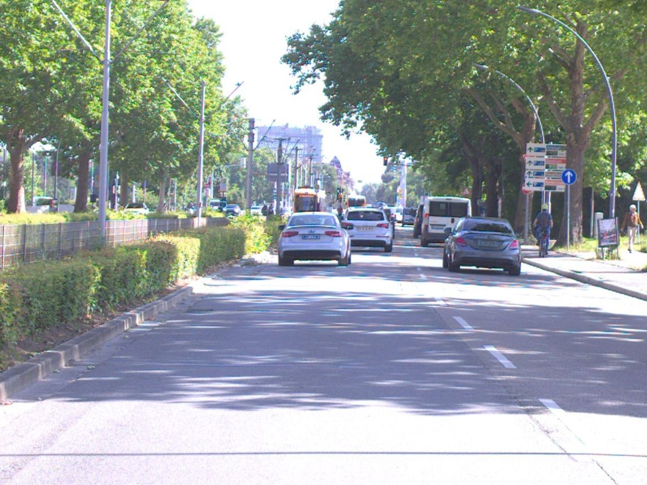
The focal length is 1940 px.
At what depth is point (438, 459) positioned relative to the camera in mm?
12013

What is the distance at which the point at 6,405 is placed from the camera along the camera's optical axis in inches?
565

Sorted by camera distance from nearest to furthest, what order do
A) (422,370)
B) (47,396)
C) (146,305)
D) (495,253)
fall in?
(47,396) → (422,370) → (146,305) → (495,253)

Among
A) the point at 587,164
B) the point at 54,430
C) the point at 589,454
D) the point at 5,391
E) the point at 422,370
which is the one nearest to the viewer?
the point at 589,454

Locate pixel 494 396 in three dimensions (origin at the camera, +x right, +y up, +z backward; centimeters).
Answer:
(143, -129, -1622)

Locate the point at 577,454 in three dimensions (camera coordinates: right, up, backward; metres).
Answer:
(1.65, -1.37, -12.58)

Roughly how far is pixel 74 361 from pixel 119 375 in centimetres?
45

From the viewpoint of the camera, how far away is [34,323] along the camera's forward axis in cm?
1739

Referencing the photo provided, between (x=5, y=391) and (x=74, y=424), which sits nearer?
(x=74, y=424)

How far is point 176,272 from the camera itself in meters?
30.6

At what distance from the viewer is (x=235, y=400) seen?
614 inches

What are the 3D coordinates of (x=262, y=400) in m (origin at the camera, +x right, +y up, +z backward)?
(-0.49, -1.26, -15.64)

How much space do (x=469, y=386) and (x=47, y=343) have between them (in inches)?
168

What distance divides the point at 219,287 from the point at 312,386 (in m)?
19.7

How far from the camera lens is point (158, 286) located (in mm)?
28021

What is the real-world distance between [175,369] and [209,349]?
8.12 feet

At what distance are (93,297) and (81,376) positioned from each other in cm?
325

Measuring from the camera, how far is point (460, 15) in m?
72.6

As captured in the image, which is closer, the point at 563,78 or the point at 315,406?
the point at 315,406

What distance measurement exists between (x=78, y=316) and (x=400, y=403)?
20.4ft

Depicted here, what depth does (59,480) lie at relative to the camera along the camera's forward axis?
11.1 metres

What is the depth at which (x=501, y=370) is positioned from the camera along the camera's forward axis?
19.0 m
